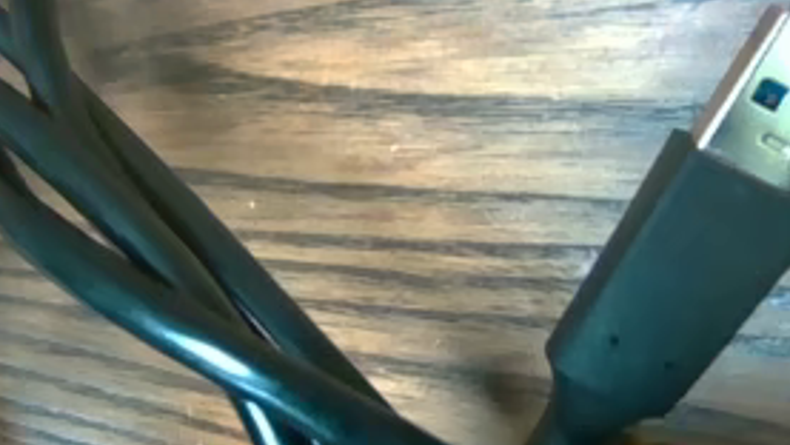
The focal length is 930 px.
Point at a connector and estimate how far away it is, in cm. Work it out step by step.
Pixel: (728, 209)
Endpoints: (629, 208), (753, 303)
Span in the image = sqrt((753 - 629)^2 + (303 - 208)^2) = 156 px
Physical span: about 1.5 cm
Distance = focal length * physical span / span in the image = 930 * 1.5 / 156 = 8.9 cm
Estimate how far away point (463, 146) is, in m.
0.103
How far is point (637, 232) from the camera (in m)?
0.090
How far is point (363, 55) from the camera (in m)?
0.107
